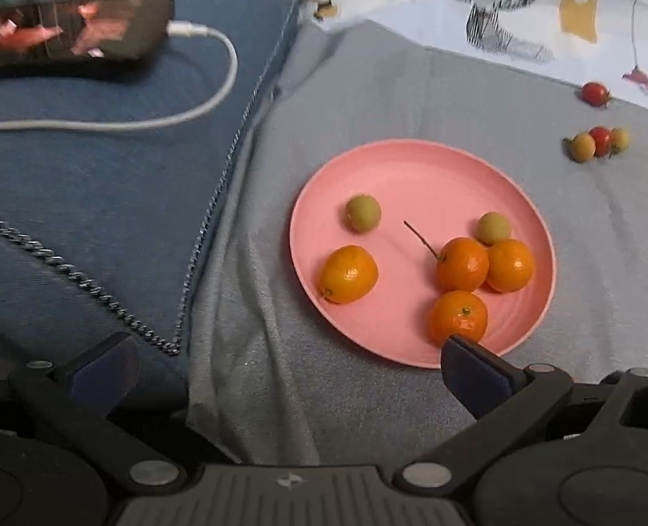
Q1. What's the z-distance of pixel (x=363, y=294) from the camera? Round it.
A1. Its depth is about 31 centimeters.

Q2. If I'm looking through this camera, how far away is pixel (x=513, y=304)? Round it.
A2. Around 32 centimeters.

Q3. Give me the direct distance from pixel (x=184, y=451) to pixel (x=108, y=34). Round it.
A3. Close to 25 centimeters.

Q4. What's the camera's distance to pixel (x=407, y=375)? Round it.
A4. 29 centimeters.

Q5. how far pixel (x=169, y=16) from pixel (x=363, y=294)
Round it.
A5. ~21 centimeters

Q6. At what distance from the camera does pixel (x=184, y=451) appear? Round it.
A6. 25 centimeters.

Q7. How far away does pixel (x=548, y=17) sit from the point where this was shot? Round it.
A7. Looks like 55 centimeters.

